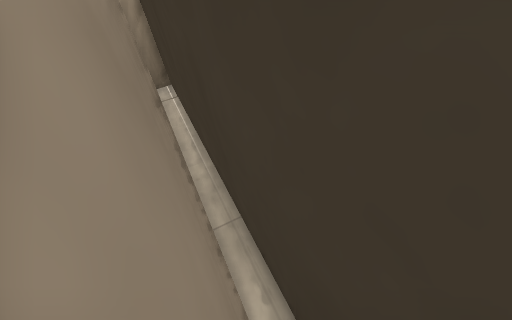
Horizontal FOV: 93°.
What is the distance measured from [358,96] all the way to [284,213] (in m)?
0.335

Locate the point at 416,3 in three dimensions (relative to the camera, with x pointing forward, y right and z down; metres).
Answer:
(0.119, 0.078, -0.076)

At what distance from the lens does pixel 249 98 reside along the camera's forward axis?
1.324ft

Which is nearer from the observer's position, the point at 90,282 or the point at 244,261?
the point at 90,282

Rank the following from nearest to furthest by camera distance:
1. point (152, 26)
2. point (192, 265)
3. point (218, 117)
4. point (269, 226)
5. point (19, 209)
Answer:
point (19, 209), point (192, 265), point (269, 226), point (218, 117), point (152, 26)

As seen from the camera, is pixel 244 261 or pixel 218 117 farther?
pixel 244 261

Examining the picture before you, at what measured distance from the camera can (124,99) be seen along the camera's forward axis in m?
0.156

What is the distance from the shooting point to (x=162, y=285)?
7.7cm

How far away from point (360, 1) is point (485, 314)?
0.676 feet

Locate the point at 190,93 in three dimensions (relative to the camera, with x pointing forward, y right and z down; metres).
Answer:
(1.180, -0.317, -0.322)

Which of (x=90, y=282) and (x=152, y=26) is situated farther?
(x=152, y=26)

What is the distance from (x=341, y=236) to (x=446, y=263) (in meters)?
0.131

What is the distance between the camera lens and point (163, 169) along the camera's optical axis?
20.7 centimetres

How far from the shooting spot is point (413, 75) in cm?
13.4

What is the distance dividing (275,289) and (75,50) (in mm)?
1025

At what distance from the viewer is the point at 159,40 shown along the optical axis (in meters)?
1.680

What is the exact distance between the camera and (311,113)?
0.805ft

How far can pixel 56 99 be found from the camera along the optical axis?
0.057 metres

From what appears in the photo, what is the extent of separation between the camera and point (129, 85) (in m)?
0.216

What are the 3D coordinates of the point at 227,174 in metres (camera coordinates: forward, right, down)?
(1.069, -0.125, 0.064)

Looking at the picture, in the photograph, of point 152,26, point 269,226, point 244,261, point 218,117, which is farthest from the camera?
point 152,26

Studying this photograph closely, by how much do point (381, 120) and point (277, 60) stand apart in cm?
14.4

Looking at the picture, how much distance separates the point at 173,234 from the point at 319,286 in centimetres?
40.6
